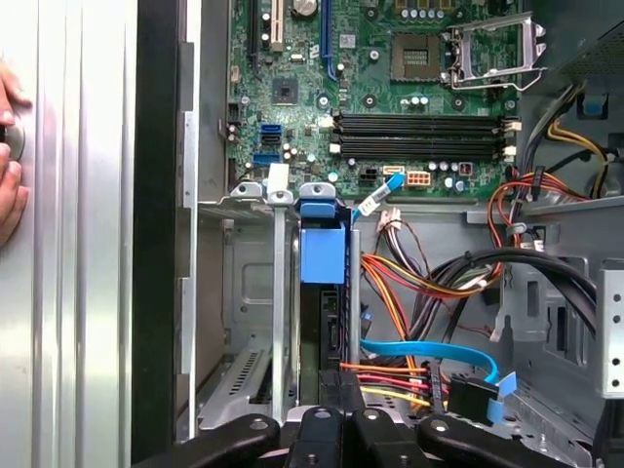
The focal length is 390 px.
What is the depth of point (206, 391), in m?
0.244
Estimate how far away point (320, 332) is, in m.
0.190
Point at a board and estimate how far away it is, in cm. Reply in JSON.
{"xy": [289, 92], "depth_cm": 32.4}
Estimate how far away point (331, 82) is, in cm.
32.6
